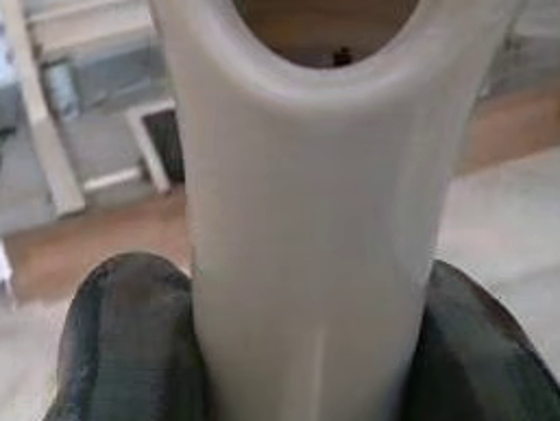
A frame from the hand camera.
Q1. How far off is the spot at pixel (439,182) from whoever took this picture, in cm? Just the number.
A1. 7.2

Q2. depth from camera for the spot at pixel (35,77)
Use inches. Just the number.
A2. 59.1

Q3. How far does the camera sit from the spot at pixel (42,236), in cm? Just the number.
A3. 125.3

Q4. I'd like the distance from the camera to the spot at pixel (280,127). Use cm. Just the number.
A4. 6.2

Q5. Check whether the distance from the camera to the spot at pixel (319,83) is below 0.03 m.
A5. No

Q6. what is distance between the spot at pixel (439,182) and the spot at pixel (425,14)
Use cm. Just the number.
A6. 1.5

